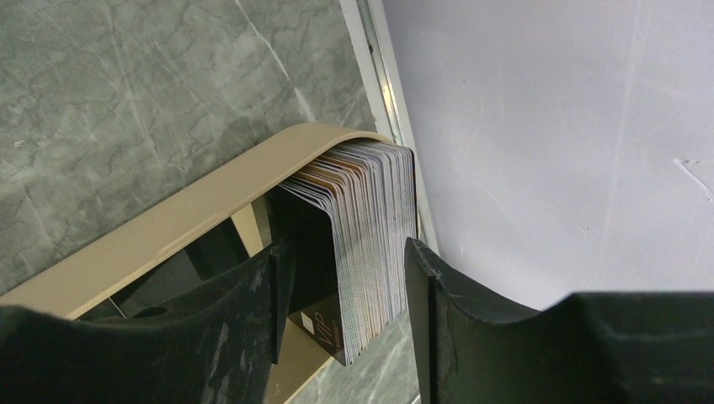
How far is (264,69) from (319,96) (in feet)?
0.104

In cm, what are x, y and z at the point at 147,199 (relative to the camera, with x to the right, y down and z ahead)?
(-8.5, 0.0, 14.3)

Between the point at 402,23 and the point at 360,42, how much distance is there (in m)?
0.045

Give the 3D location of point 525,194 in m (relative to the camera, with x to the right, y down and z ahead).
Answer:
(0.110, -0.004, 0.247)

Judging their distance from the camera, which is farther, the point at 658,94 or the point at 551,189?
the point at 551,189

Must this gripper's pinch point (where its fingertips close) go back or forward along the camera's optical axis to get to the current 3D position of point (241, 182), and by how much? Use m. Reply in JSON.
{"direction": "back", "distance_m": 0.018}

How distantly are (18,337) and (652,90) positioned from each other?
0.693 feet

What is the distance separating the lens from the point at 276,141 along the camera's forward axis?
15.2cm

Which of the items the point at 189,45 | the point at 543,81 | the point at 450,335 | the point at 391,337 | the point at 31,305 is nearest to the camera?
the point at 450,335

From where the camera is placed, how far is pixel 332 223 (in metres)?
0.131

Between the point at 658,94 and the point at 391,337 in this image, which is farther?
the point at 391,337

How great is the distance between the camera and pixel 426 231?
1.043 ft

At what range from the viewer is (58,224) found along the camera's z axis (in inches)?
4.95

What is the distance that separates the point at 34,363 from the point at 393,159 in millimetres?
121

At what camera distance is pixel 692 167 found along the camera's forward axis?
165mm

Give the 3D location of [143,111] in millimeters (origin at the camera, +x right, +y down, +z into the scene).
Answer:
(-81, -33, 133)

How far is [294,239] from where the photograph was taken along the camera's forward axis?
14.7cm

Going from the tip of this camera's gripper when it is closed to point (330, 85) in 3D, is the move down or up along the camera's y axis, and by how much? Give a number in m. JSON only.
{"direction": "up", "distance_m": 0.077}

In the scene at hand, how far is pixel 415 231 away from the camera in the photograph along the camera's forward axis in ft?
0.549

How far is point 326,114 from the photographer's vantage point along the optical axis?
188 mm

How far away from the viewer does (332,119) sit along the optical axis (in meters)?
0.191

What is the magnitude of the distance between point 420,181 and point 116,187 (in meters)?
0.213

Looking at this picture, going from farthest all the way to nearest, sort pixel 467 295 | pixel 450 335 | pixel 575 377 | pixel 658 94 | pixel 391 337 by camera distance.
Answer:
pixel 391 337, pixel 658 94, pixel 467 295, pixel 450 335, pixel 575 377

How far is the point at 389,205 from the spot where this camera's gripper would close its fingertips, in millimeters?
23

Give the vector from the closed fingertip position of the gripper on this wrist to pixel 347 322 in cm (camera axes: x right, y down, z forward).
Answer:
(-0.1, 3.3, 0.4)

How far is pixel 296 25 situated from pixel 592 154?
0.166 metres

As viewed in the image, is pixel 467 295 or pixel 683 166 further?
pixel 683 166
